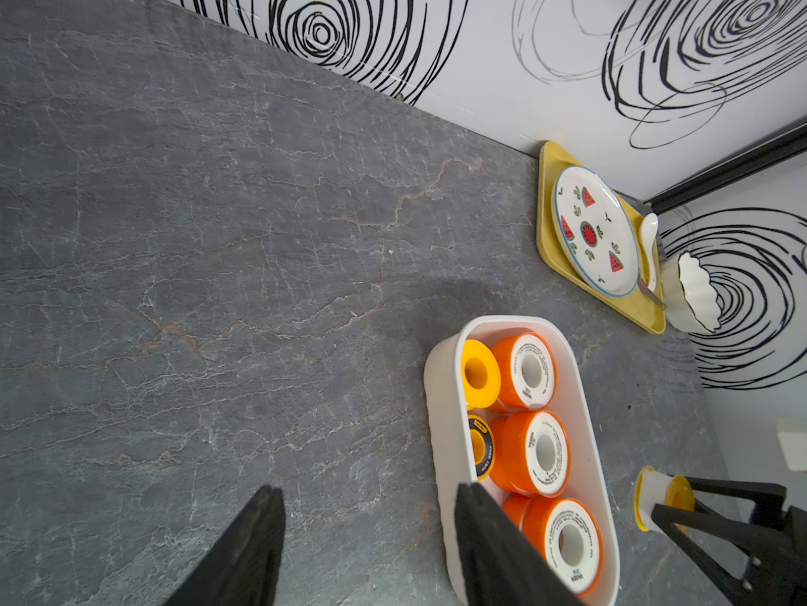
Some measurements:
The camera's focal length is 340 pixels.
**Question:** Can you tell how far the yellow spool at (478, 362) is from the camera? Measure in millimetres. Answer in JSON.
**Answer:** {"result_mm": 319}

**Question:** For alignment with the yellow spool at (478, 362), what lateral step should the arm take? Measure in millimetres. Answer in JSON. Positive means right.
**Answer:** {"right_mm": 103}

